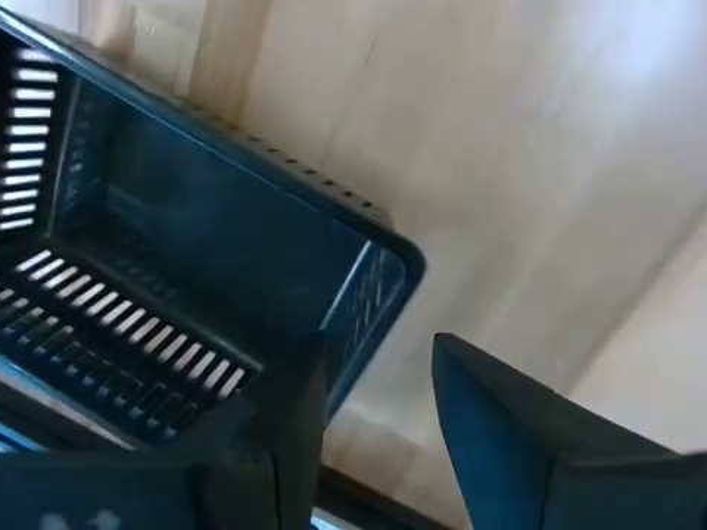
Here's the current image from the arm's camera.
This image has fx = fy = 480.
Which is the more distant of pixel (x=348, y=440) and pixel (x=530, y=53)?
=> pixel (x=348, y=440)
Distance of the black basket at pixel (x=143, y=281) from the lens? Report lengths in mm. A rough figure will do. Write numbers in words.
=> two hundred five millimetres
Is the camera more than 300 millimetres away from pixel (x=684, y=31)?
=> no
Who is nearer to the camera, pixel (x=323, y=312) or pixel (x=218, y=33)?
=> pixel (x=218, y=33)
